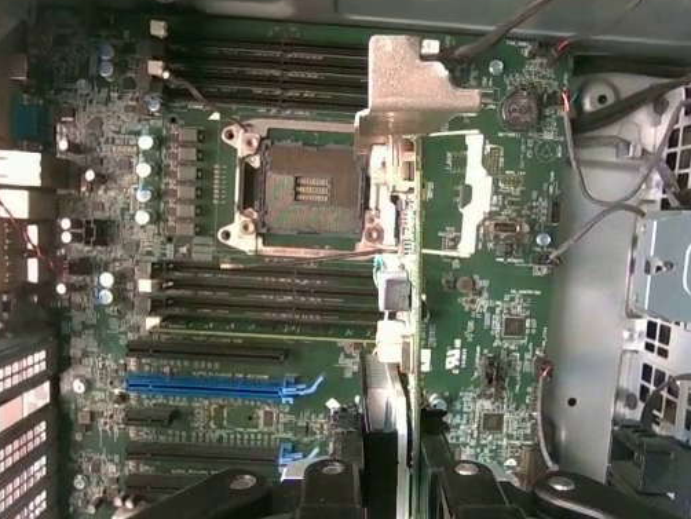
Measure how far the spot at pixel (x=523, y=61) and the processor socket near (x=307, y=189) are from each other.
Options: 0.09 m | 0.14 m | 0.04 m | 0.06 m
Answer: 0.14 m
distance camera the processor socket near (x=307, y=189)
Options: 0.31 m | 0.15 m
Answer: 0.31 m
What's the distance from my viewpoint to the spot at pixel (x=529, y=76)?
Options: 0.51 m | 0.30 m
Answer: 0.30 m
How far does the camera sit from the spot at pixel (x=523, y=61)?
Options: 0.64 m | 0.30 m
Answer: 0.30 m
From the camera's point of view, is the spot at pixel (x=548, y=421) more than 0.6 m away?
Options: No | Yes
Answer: No
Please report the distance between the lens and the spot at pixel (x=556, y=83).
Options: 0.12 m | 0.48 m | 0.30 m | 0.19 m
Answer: 0.30 m
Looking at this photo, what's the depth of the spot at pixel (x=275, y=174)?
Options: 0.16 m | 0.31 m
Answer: 0.31 m
